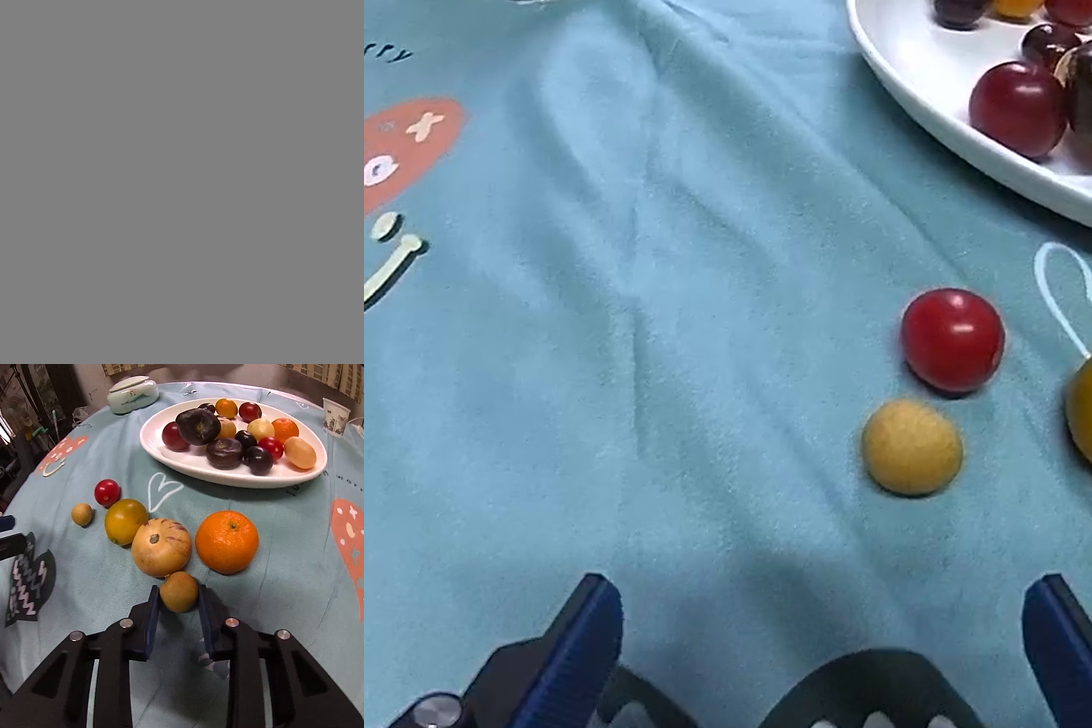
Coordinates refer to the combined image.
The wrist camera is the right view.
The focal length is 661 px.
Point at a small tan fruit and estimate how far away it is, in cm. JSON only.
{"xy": [912, 447], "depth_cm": 16.9}
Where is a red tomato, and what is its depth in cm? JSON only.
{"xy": [952, 340], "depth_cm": 18.3}
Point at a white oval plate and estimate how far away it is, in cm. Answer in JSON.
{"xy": [928, 50], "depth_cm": 27.9}
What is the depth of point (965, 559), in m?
0.174
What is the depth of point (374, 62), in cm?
25.5
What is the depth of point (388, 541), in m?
0.157
